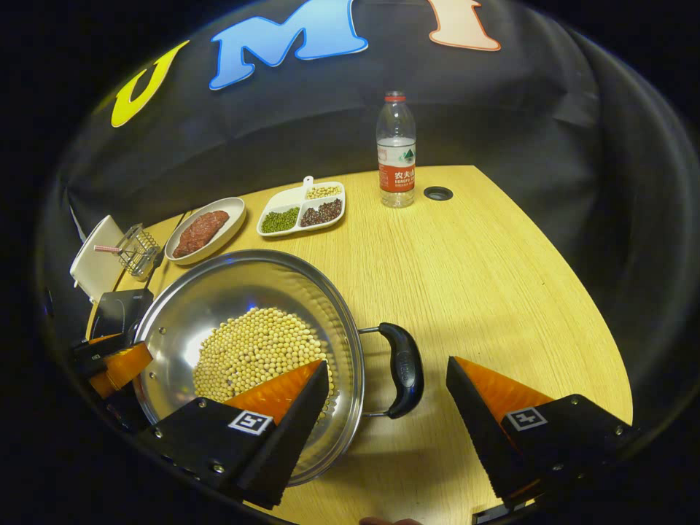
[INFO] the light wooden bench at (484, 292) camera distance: 229 mm
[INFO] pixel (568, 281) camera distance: 204 mm
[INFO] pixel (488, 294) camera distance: 224 mm
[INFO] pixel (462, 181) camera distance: 416 mm
